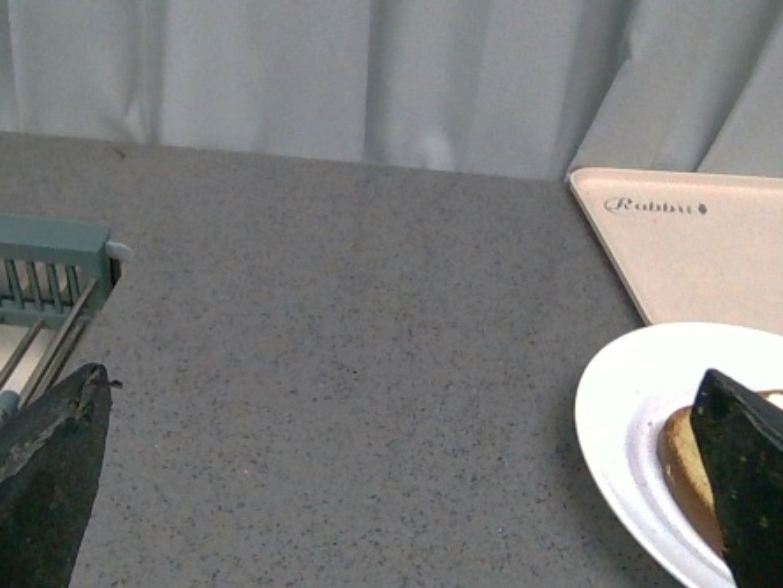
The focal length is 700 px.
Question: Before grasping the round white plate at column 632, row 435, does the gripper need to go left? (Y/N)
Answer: N

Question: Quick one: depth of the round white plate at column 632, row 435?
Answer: 39.9cm

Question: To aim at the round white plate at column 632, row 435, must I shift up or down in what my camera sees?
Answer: Down

